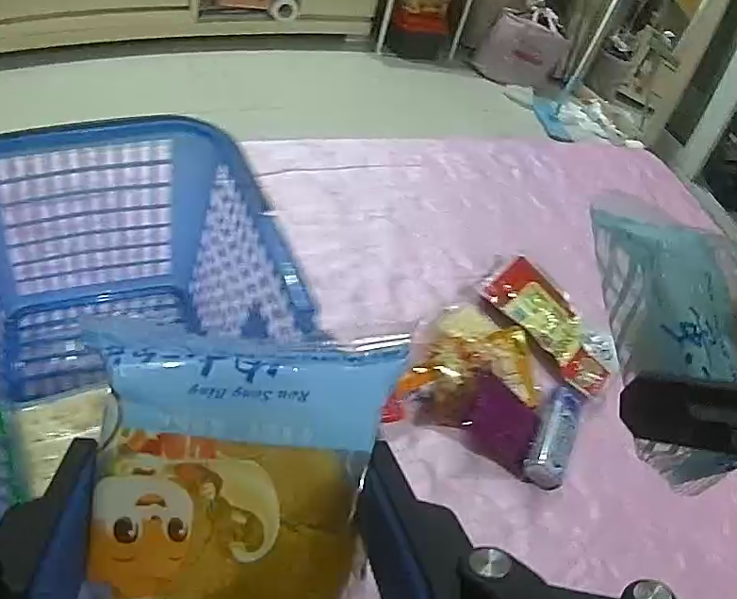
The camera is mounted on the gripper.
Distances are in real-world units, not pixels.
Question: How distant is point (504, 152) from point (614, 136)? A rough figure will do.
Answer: ~1490 mm

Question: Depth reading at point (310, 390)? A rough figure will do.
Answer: Its depth is about 106 mm.

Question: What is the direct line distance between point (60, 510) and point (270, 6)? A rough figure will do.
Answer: 1754 mm or so.

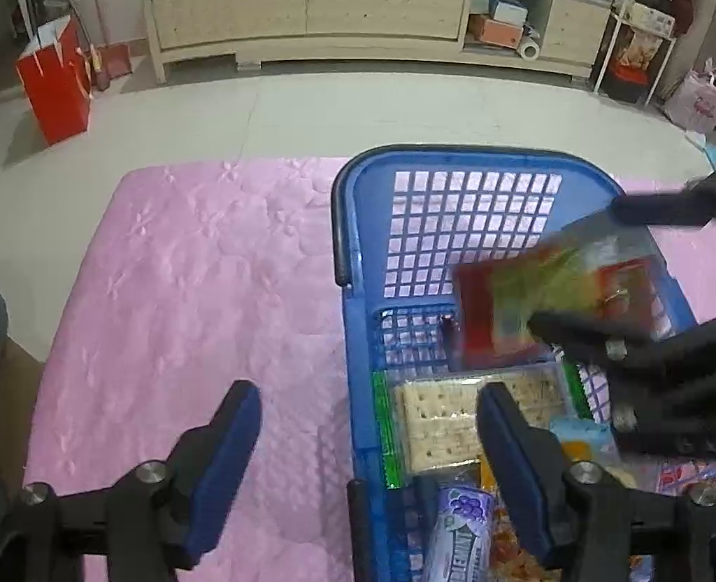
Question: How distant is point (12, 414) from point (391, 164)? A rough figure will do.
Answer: ~596 mm

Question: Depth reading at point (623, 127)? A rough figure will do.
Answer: Its depth is about 1317 mm.

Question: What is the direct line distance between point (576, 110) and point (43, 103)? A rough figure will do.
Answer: 1877 mm or so.

